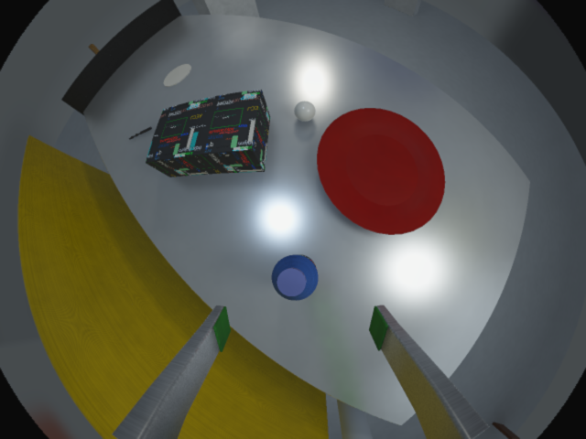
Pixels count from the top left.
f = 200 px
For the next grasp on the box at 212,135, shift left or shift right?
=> left
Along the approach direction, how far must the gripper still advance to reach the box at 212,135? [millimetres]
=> 203 mm
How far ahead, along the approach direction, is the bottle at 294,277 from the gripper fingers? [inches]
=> 2.8 in
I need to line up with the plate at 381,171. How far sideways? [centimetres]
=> 15.6 cm right
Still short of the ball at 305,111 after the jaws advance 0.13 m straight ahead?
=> yes
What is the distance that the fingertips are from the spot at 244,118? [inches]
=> 12.0 in
